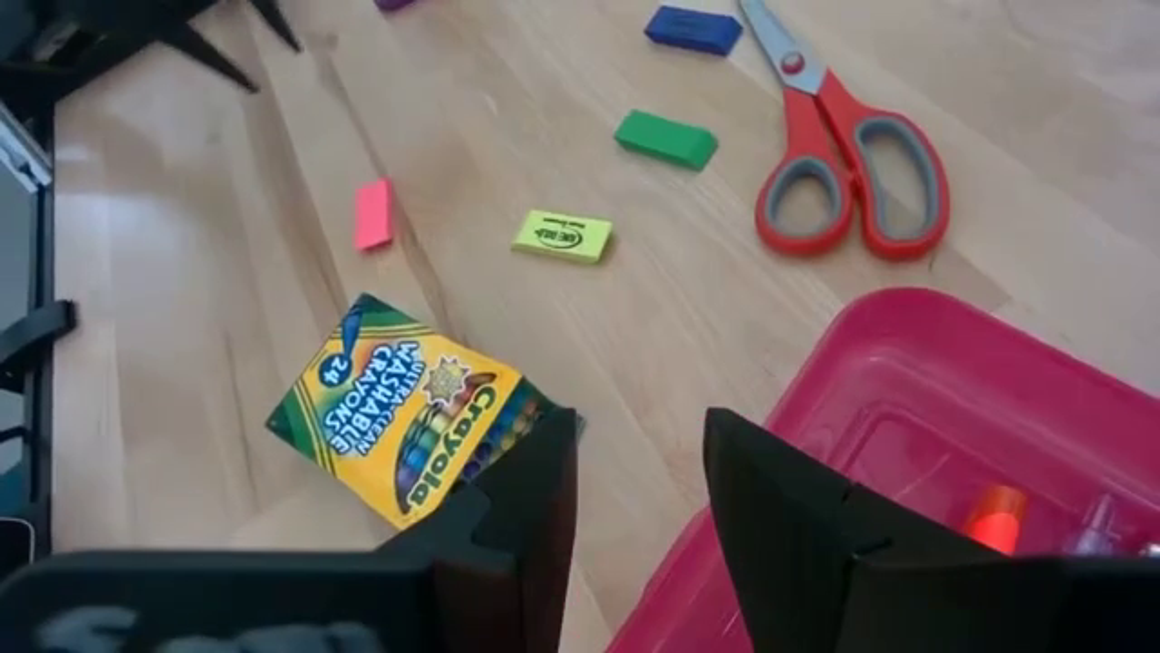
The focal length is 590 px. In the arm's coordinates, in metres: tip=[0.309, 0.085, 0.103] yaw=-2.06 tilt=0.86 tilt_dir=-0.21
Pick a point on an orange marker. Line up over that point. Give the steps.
Orange marker: pixel (997, 516)
Going straight down, the gripper lands at: (713, 519)
Error right in the image ~ 0.082 m
Error up in the image ~ -0.006 m
Image right, in the arm's axes = (cos(yaw), sin(yaw)) = (cos(-2.06), sin(-2.06)) = (-0.470, -0.883)
Image up, in the arm's axes = (-sin(yaw), cos(yaw)) = (0.883, -0.470)
Move = error right * image right + error up * image up = 0.082 * (-0.470, -0.883) + (-0.006) * (0.883, -0.470) = (-0.044, -0.070) m
Goal = tip + move = (0.309, 0.085) + (-0.044, -0.070) = (0.265, 0.015) m
Length of the move = sqrt((-0.044)**2 + (-0.070)**2) = 0.083 m
Already lined up (within 0.02 m)? 0.083 >= 0.02, so no
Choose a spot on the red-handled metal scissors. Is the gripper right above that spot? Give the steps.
Red-handled metal scissors: pixel (823, 107)
Going straight down, the gripper lands at: (713, 519)
Error right in the image ~ 0.067 m
Error up in the image ~ 0.175 m
Image right, in the arm's axes = (cos(yaw), sin(yaw)) = (cos(-2.06), sin(-2.06)) = (-0.470, -0.883)
Image up, in the arm's axes = (-sin(yaw), cos(yaw)) = (0.883, -0.470)
Move = error right * image right + error up * image up = 0.067 * (-0.470, -0.883) + 0.175 * (0.883, -0.470) = (0.123, -0.141) m
Goal = tip + move = (0.309, 0.085) + (0.123, -0.141) = (0.432, -0.056) m
Length of the move = sqrt(0.123**2 + (-0.141)**2) = 0.187 m
Lined up (within 0.02 m)? 0.187 >= 0.02, so no
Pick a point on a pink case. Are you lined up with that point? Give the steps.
Pink case: pixel (936, 405)
Going straight down, the gripper lands at: (713, 519)
Error right in the image ~ 0.077 m
Error up in the image ~ 0.031 m
Image right, in the arm's axes = (cos(yaw), sin(yaw)) = (cos(-2.06), sin(-2.06)) = (-0.470, -0.883)
Image up, in the arm's axes = (-sin(yaw), cos(yaw)) = (0.883, -0.470)
Move = error right * image right + error up * image up = 0.077 * (-0.470, -0.883) + 0.031 * (0.883, -0.470) = (-0.009, -0.083) m
Goal = tip + move = (0.309, 0.085) + (-0.009, -0.083) = (0.300, 0.002) m
Length of the move = sqrt((-0.009)**2 + (-0.083)**2) = 0.083 m
Lined up (within 0.02 m)? 0.083 >= 0.02, so no
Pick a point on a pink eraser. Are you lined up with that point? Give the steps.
Pink eraser: pixel (372, 202)
Going straight down, the gripper lands at: (713, 519)
Error right in the image ~ -0.169 m
Error up in the image ~ 0.174 m
Image right, in the arm's axes = (cos(yaw), sin(yaw)) = (cos(-2.06), sin(-2.06)) = (-0.470, -0.883)
Image up, in the arm's axes = (-sin(yaw), cos(yaw)) = (0.883, -0.470)
Move = error right * image right + error up * image up = -0.169 * (-0.470, -0.883) + 0.174 * (0.883, -0.470) = (0.233, 0.067) m
Goal = tip + move = (0.309, 0.085) + (0.233, 0.067) = (0.542, 0.152) m
Length of the move = sqrt(0.233**2 + 0.067**2) = 0.242 m
Lined up (within 0.02 m)? 0.242 >= 0.02, so no
